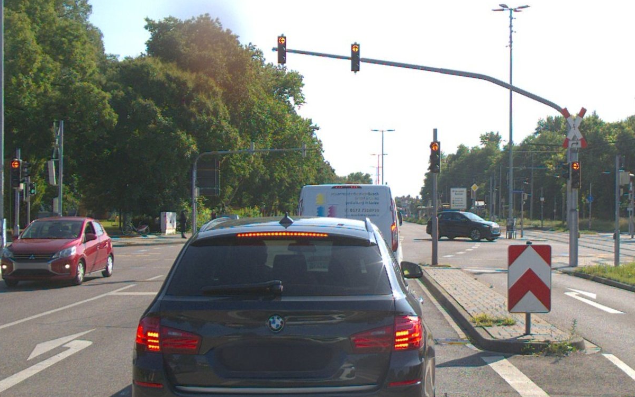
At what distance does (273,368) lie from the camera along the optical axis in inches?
178

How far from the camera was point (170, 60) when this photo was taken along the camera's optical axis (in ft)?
216

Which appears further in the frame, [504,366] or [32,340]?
[32,340]

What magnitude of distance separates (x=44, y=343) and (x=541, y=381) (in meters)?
5.99

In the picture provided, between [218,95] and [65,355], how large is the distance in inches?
2064

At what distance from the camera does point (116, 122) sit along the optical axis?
54.1 m

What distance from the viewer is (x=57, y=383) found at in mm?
7937

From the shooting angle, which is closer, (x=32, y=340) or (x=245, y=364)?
(x=245, y=364)

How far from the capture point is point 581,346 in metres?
9.47

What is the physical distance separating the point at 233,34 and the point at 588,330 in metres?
59.9

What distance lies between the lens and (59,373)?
850 centimetres

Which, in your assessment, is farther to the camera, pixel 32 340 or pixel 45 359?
pixel 32 340

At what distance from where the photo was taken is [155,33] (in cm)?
6820

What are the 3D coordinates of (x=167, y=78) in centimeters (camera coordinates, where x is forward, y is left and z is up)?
(5861, 1012, 772)

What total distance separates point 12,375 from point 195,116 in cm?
4988

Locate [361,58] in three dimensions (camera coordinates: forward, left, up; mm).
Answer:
(26698, -1375, 4170)

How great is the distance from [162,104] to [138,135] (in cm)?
942

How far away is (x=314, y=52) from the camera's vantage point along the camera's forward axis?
2700 centimetres

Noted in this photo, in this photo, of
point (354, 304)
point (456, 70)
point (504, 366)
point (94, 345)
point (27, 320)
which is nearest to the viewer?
point (354, 304)

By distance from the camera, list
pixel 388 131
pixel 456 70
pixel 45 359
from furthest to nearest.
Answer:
1. pixel 388 131
2. pixel 456 70
3. pixel 45 359

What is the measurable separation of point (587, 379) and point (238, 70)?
6036 centimetres

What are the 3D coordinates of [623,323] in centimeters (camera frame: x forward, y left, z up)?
(1179, -431, -167)

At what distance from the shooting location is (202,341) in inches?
180
